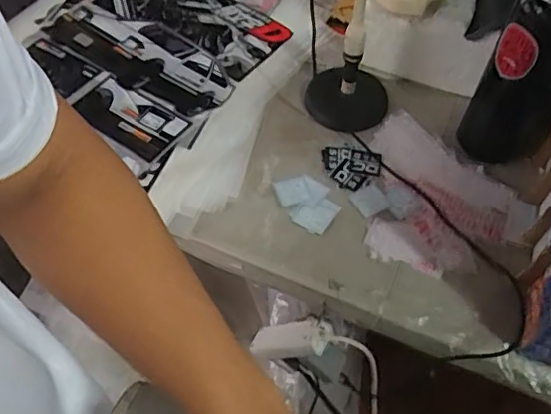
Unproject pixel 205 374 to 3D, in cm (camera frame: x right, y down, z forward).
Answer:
(-4.1, 9.9, 33.6)

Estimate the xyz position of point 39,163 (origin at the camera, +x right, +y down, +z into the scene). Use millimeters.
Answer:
(-134, -25, 323)

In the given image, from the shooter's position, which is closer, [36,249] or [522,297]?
[36,249]

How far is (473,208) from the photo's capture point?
0.657m

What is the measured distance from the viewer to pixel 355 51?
2.299 feet

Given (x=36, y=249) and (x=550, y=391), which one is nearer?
(x=36, y=249)

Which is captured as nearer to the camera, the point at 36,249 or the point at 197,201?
the point at 36,249

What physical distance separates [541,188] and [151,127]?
0.477 metres

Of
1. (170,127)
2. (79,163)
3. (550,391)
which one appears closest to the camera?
(79,163)

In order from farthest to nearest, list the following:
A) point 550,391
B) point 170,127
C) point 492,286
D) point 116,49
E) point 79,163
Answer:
1. point 116,49
2. point 170,127
3. point 492,286
4. point 550,391
5. point 79,163

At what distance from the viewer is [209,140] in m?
0.709

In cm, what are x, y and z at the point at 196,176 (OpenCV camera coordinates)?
(-9.4, -3.7, 68.1)

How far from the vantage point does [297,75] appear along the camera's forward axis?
0.801 m

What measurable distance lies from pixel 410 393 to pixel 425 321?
77.0cm

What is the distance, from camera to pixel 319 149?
28.43 inches

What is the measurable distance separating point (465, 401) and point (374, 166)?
0.778 metres

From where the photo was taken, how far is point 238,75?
77.9 centimetres

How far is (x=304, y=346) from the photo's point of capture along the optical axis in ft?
2.172

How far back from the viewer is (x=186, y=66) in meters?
0.787

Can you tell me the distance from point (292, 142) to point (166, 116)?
0.538ft

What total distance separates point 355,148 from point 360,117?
52mm

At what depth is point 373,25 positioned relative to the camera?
2.463ft

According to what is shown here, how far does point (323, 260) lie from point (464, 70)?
1.083 ft
